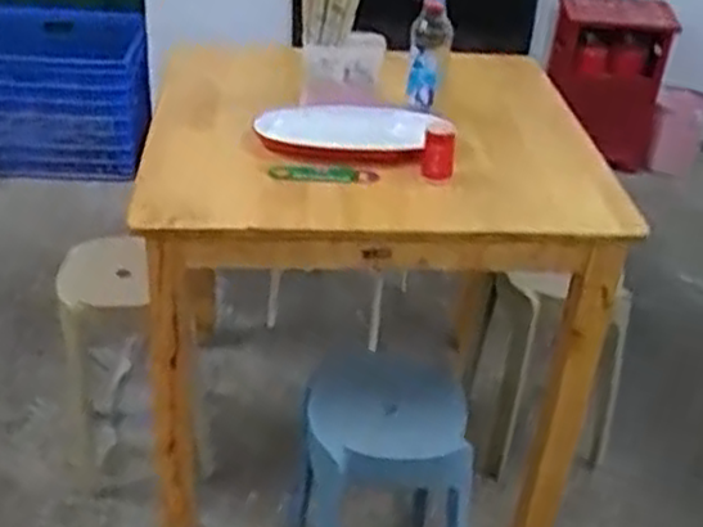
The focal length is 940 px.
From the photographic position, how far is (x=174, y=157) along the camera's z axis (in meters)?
1.614

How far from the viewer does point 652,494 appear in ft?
5.935

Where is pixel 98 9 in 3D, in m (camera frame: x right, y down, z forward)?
(-0.749, -0.751, 2.768)

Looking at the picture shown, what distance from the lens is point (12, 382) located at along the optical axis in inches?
83.62

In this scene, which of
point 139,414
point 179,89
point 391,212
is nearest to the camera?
point 391,212

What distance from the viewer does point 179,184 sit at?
62.05 inches

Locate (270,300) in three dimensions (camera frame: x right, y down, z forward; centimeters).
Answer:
(-20.1, 9.1, 233.0)

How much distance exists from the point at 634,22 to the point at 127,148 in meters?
1.560

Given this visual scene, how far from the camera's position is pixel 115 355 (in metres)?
2.163

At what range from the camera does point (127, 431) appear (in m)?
1.976

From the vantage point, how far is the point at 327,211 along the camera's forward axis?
1.384m

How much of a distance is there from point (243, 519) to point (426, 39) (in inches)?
37.68

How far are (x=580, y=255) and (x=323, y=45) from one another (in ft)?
1.819

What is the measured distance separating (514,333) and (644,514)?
421 millimetres

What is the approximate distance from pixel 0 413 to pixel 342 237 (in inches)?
42.97

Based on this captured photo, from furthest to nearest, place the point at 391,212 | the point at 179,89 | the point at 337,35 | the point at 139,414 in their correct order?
the point at 139,414, the point at 179,89, the point at 337,35, the point at 391,212

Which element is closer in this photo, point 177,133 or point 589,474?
point 177,133

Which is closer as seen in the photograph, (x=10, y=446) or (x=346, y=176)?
(x=346, y=176)

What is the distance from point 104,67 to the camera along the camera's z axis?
2.823 m

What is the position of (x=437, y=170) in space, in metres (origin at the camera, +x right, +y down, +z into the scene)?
(0.133, -0.144, 1.452)

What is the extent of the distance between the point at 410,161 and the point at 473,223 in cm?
21.1

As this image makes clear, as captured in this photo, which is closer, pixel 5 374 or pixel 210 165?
pixel 210 165

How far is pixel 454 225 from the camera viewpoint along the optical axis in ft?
4.409
